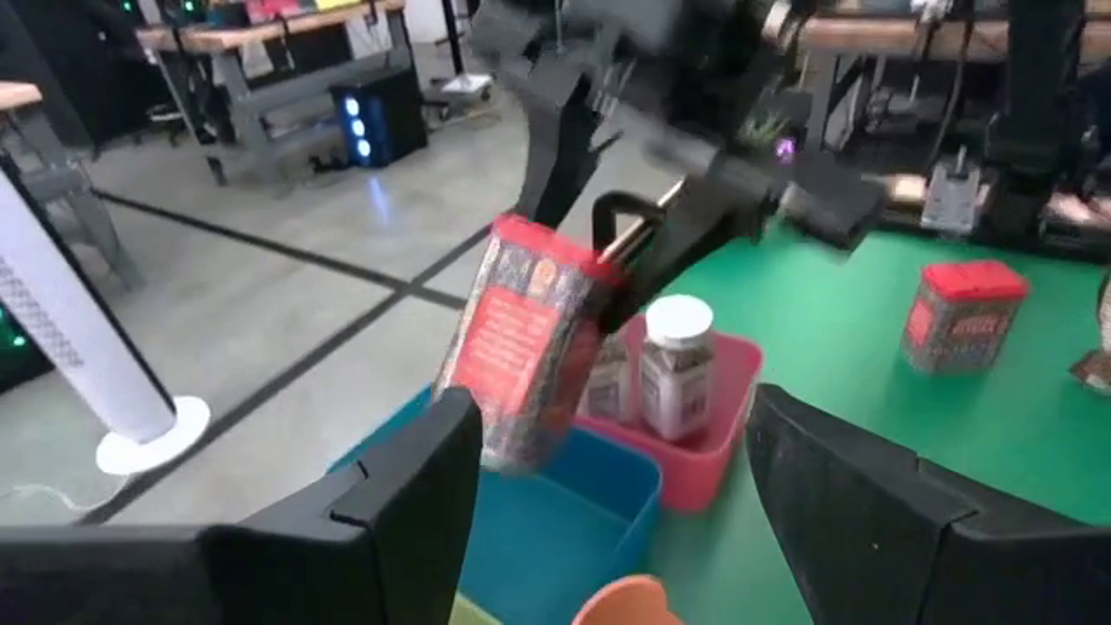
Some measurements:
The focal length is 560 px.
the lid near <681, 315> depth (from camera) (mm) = 406
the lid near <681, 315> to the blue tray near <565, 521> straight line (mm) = 169
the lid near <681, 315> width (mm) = 45
